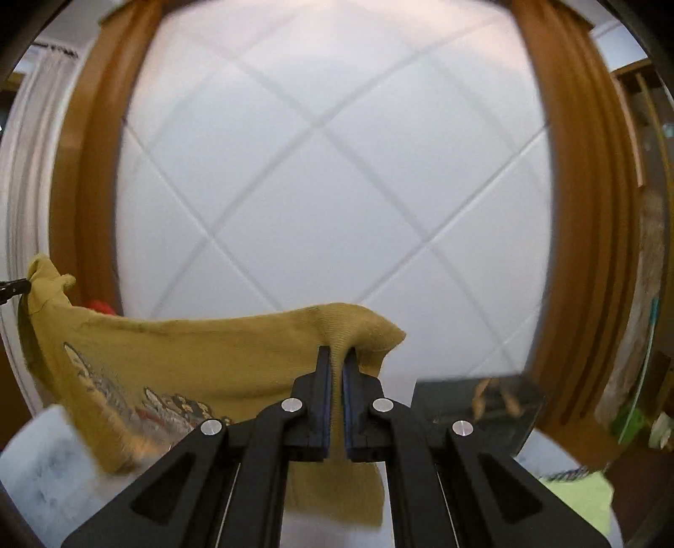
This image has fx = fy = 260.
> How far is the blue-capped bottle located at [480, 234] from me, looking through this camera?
I don't see the blue-capped bottle anywhere in the frame.
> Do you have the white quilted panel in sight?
yes
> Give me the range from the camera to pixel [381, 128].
586 mm
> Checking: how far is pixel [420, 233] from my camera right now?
651 mm
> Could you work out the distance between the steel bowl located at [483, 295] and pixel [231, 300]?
This photo doesn't show any steel bowl.
